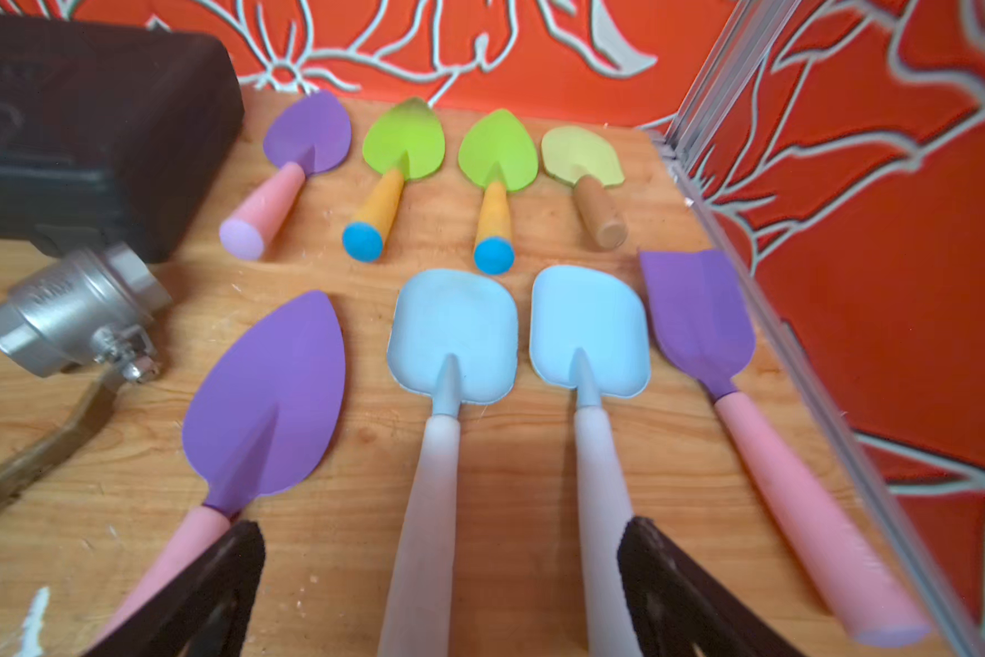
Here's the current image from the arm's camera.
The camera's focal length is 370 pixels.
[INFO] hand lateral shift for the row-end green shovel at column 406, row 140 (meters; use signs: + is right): -0.04
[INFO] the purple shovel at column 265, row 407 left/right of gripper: left
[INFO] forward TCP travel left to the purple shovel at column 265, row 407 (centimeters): 9
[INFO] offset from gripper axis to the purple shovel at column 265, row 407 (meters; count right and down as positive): [-0.09, 0.03]
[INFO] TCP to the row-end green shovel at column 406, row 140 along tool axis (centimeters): 32
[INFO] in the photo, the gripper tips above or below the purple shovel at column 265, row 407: below
